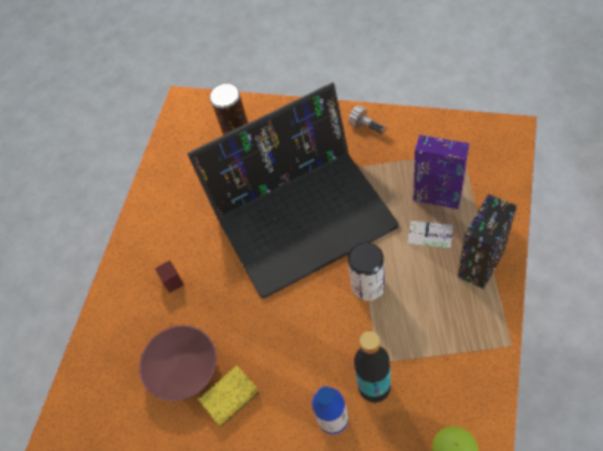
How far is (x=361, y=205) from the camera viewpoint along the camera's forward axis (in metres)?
1.418

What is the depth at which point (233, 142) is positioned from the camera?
1.326m

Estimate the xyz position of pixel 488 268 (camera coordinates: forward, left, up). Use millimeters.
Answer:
(1225, -340, -79)

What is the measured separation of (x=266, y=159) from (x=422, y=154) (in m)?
0.322

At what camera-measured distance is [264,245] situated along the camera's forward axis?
54.98 inches

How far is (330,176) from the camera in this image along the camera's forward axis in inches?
57.74

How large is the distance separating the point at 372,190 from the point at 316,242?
0.168 m

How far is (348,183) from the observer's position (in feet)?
4.760

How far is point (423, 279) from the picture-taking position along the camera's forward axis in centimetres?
132.6

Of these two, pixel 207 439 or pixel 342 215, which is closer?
pixel 207 439

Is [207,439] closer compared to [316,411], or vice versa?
[316,411]

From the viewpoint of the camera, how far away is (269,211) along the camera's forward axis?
144.0cm

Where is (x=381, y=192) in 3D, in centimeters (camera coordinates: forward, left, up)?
(144.3, -17.0, 7.1)

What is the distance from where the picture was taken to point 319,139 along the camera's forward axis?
1.421 m

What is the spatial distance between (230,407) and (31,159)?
1.784 meters

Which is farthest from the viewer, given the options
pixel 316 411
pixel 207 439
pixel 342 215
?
pixel 342 215

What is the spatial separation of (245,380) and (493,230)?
0.521 meters
